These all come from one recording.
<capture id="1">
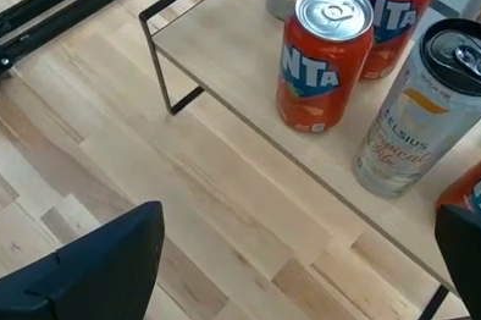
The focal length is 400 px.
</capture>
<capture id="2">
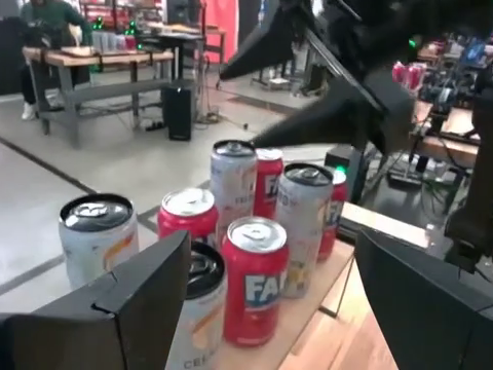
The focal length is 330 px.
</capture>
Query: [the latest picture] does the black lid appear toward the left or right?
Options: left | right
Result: left
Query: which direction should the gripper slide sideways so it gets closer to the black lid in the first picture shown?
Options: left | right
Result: right
